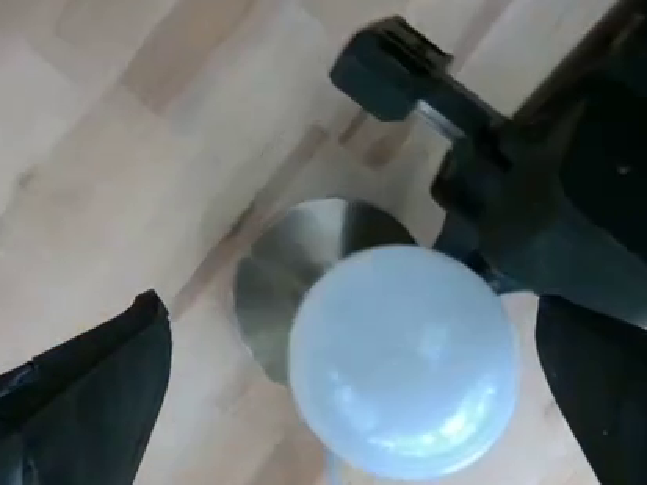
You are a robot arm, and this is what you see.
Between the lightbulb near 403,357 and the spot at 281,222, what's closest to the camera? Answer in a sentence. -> Out of the lightbulb near 403,357 and the spot at 281,222, closest to the camera is the lightbulb near 403,357.
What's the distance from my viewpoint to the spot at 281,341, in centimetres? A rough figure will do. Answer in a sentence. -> The z-distance from the camera to the spot at 281,341 is 26 centimetres.
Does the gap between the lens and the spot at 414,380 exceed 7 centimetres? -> Yes
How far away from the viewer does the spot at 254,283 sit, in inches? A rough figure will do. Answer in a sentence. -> The depth of the spot at 254,283 is 10 inches.
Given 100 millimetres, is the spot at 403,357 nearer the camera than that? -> No
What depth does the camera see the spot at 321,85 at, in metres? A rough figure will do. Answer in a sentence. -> The camera is separated from the spot at 321,85 by 0.26 metres.
